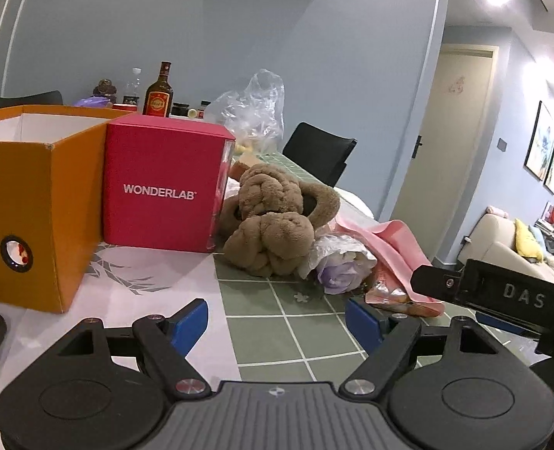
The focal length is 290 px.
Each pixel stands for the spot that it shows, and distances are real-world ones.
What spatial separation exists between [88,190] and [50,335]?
116 millimetres

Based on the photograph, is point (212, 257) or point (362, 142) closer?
point (212, 257)

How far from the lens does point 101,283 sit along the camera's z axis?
199mm

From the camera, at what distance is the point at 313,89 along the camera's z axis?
119.3cm

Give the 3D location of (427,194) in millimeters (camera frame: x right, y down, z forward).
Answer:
(1458, -302, 2536)

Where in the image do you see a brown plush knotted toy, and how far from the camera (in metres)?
(275,224), 0.255 metres

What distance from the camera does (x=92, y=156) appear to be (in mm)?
189

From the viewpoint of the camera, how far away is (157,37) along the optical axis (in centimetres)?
88.2

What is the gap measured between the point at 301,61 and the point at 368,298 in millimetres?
1168

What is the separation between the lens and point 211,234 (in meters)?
0.28

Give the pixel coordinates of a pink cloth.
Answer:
(387, 243)

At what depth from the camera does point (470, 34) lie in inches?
72.82

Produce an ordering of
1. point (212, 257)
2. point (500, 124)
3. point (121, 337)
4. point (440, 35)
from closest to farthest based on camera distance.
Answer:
point (121, 337) → point (212, 257) → point (440, 35) → point (500, 124)

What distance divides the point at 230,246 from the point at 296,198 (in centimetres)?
8.1

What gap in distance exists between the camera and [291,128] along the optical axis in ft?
4.08

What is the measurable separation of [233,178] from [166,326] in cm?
30.1

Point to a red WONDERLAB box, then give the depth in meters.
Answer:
(163,185), 0.245 meters

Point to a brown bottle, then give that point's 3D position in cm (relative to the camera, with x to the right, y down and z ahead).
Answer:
[158,93], at (-39.5, -44.5, 84.0)

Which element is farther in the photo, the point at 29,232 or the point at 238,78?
the point at 238,78

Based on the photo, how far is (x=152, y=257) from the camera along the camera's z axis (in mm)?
254

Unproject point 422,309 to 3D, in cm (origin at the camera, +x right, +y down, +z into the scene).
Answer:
(14.7, 8.4, 25.7)

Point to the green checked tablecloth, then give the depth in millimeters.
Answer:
[294,332], 212 millimeters

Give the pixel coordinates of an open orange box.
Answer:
(24,208)
